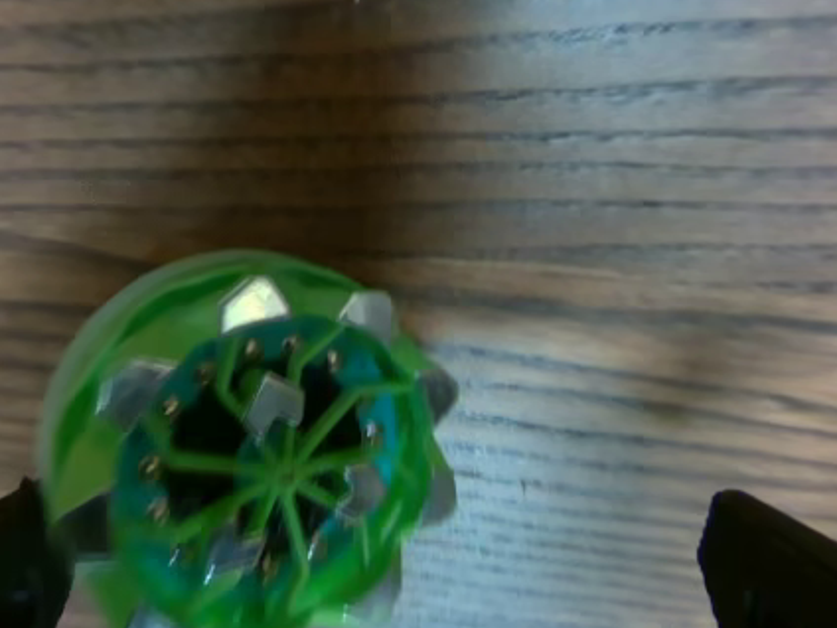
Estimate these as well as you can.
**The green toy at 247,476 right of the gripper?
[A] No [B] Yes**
[A] No

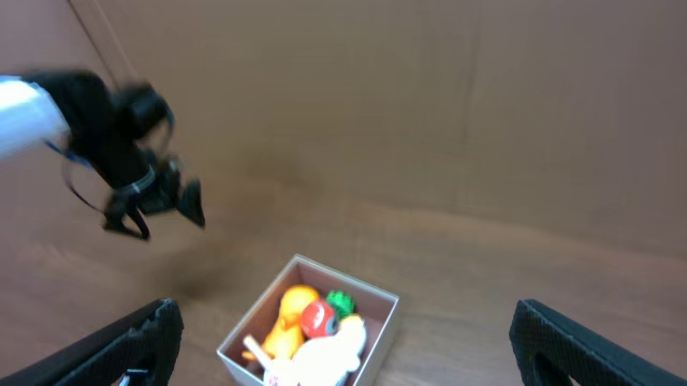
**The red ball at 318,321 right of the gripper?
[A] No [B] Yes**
[A] No

